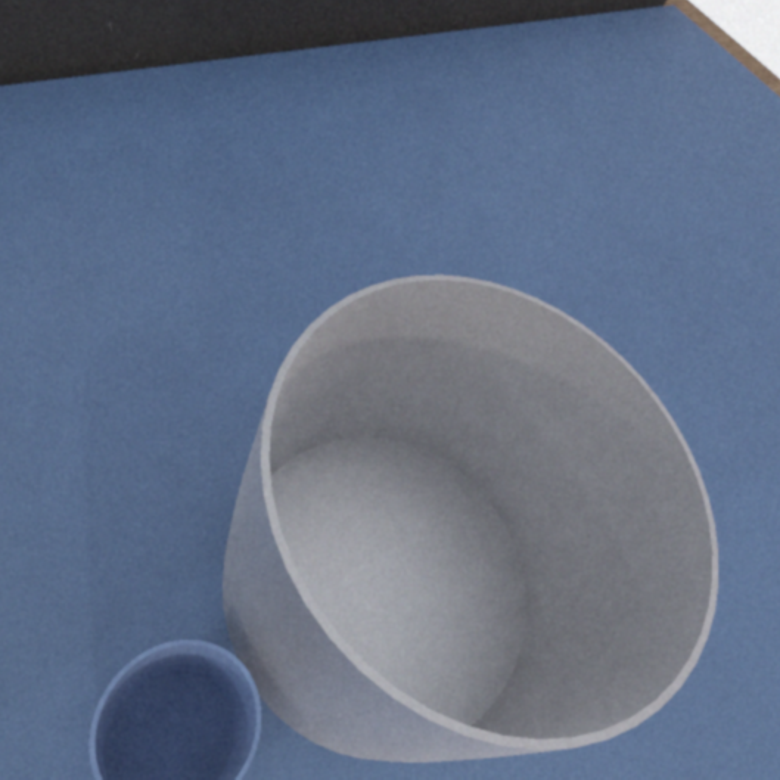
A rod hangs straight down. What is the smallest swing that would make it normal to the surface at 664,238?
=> 0°
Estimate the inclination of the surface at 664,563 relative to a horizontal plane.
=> 90°
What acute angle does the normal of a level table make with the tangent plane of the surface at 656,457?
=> 0°
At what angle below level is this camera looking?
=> 53°
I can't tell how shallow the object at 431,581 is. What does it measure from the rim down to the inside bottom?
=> 0.144 m
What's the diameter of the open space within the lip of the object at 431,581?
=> 0.178 m
